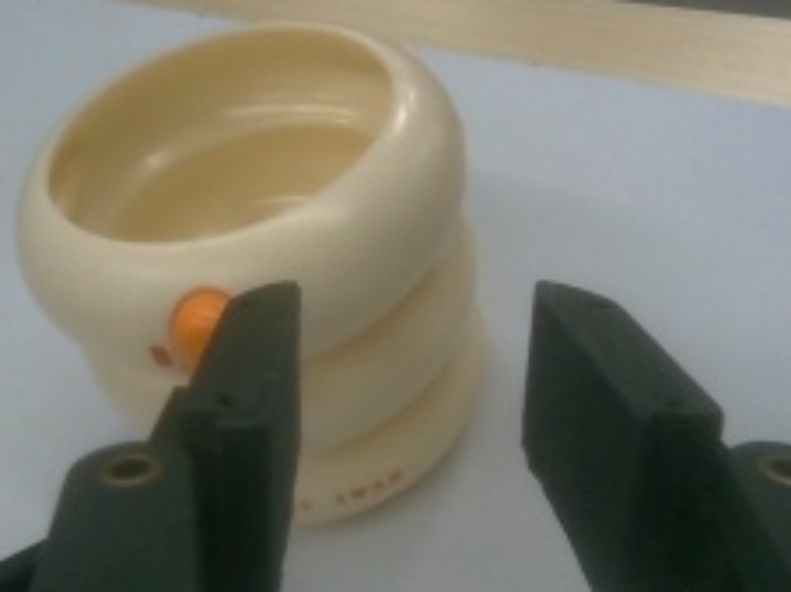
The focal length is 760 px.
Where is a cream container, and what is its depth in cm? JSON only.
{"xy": [257, 166], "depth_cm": 21.7}
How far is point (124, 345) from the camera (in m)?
0.15
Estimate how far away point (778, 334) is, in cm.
22.1
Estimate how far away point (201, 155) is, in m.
0.21
